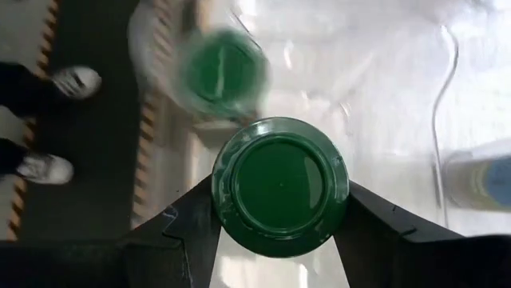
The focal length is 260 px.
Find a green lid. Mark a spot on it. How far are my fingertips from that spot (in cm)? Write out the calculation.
Where the fingertips would meet: pixel (279, 188), depth ≈ 10.9 cm
Green lid: pixel (281, 176), depth ≈ 8.4 cm
Ahead = object depth - fingertip depth = 8.4 - 10.9 = -2.5 cm
Right of the fingertips ≈ -0.2 cm
Down from the fingertips ≈ -0.8 cm
Total distance = sqrt(ahead^2 + right^2 + down^2) = sqrt((-2.5)^2 + (-0.2)^2 + (-0.8)^2) = 2.6 cm
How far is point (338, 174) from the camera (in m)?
0.085
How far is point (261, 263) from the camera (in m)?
0.219
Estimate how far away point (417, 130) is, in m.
0.249
